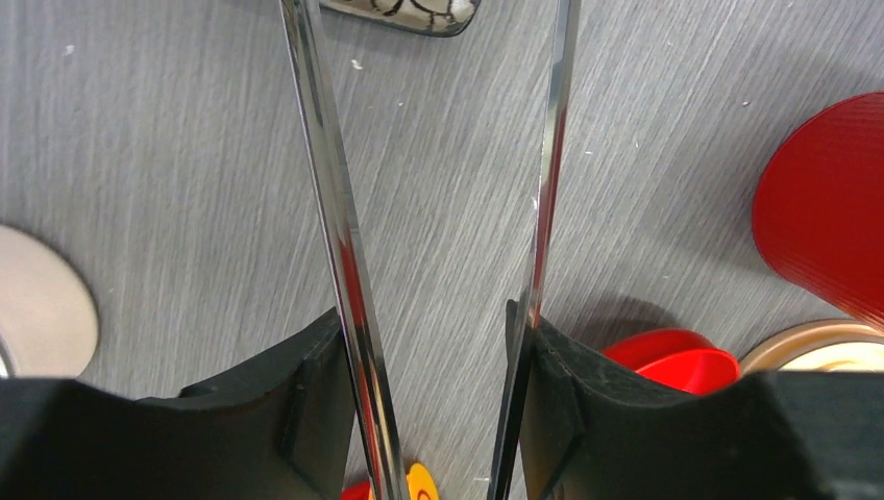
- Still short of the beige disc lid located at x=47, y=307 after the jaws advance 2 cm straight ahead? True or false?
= True
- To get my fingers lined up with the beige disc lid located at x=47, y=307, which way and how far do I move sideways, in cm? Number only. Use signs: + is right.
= -20.9
